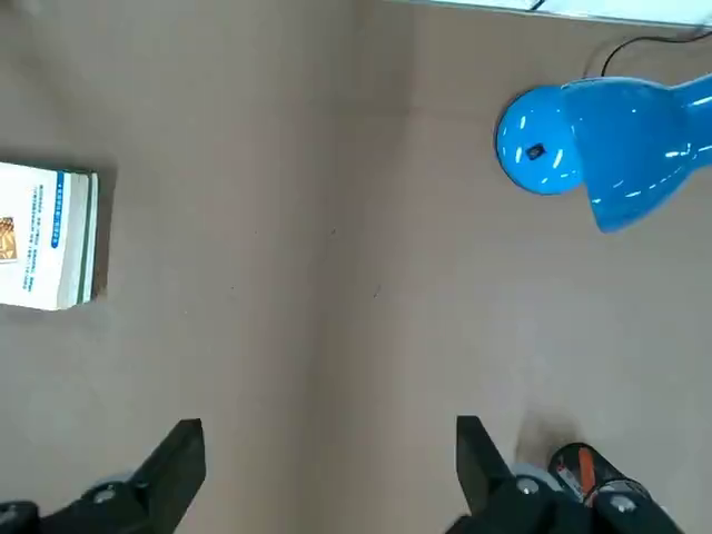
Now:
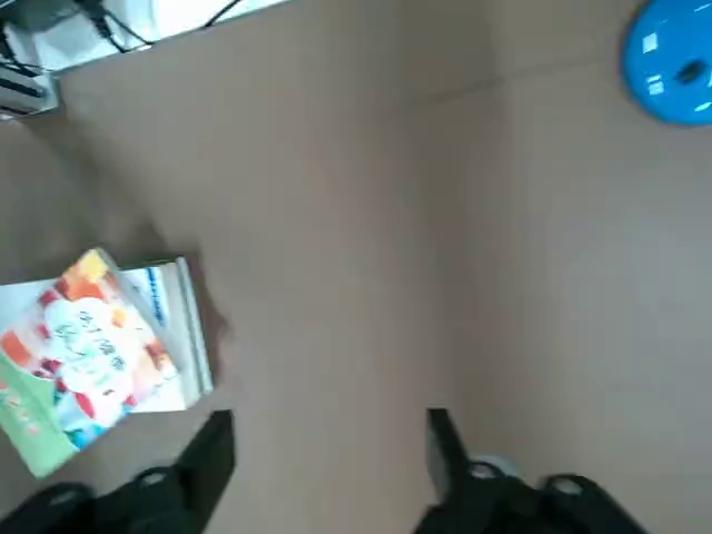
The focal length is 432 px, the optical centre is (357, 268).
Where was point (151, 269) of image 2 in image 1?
[63, 174]
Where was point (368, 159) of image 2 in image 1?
[288, 141]
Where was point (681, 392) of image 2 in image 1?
[479, 393]
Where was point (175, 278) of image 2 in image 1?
[83, 191]
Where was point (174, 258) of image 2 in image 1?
[88, 172]
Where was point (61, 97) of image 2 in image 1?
out of view
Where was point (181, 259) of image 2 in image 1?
[95, 176]
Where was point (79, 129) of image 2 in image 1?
[24, 24]
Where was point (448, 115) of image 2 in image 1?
[363, 126]
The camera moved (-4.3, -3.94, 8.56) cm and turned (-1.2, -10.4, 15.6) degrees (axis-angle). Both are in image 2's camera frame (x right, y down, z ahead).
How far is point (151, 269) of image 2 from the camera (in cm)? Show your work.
Match in image 1: (63, 174)
Lens distortion: small
With the camera's turn undone = (63, 174) rotated by (1.2, 10.4, -15.6) degrees = (151, 239)
Disparity in y = 239 - 269 = -30 px
Pixels from centre = 239 - 268 = -29 px
Depth = (focal length · move down - pixels from centre · move ahead) / disparity = (432 · (-3.94) - (-29) · 8.56) / (-30) = (-1702.08 - (-248.24)) / (-30) = -1453.84 / (-30) = 48.5 cm
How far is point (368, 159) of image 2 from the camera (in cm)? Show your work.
Match in image 1: (288, 141)
Lens distortion: small
With the camera's turn undone = (288, 141) rotated by (1.2, 10.4, -15.6) degrees = (334, 146)
Disparity in x = 334 - 368 = -34 px
Pixels from centre = 334 - 357 = -23 px
Depth = (focal length · move right - pixels from centre · move ahead) / disparity = (432 · (-4.3) - (-23) · 8.56) / (-34) = (-1857.6 - (-196.88)) / (-34) = -1660.72 / (-34) = 48.8 cm
